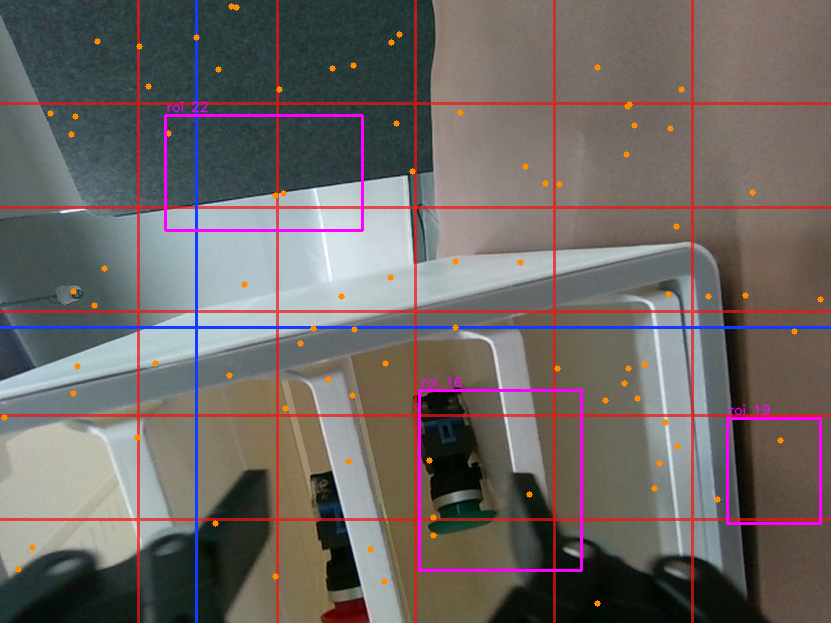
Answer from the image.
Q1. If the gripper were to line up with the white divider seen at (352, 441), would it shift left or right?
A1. Left.

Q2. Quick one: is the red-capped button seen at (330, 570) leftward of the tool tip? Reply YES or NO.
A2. YES.

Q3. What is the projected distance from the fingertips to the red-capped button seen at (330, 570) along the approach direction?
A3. 9 cm.

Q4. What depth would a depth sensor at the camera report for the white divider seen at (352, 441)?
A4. 18 cm.

